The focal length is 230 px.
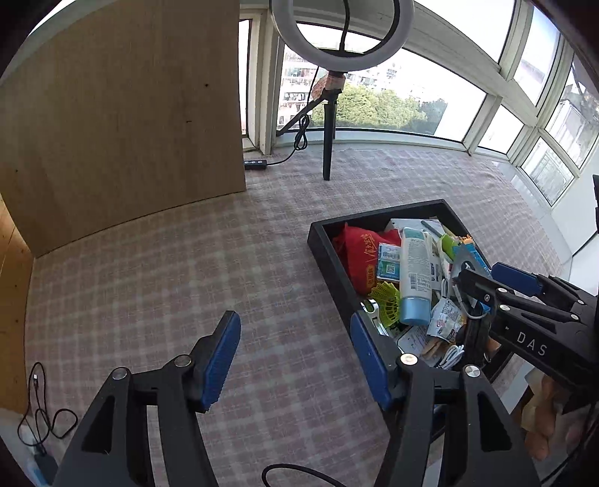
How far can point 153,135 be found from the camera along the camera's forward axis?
267mm

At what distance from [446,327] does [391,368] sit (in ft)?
0.740

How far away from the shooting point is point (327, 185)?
1.450 feet

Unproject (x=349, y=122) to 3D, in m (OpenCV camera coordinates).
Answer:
(0.143, -0.357, 0.538)

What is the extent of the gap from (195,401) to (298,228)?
33.2cm

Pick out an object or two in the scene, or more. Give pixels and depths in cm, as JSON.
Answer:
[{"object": "tray", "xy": [326, 259], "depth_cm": 30.8}, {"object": "wooden board", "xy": [120, 124], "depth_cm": 22.6}]

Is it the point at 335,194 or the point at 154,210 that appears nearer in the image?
the point at 154,210

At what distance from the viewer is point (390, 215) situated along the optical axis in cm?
36.7

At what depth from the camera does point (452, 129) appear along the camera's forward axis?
0.652 meters

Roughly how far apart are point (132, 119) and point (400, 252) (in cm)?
43.8

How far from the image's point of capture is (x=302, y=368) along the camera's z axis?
261mm

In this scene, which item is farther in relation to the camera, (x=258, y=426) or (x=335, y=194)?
(x=335, y=194)

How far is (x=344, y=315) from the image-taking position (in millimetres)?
289

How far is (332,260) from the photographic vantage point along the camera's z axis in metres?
0.294

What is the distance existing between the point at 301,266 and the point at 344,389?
0.185m

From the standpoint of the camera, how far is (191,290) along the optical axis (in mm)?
297

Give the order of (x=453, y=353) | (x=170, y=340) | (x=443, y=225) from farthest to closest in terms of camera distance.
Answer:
1. (x=443, y=225)
2. (x=170, y=340)
3. (x=453, y=353)

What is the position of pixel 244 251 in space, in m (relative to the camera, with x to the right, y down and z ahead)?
(-0.078, -0.004, 0.341)
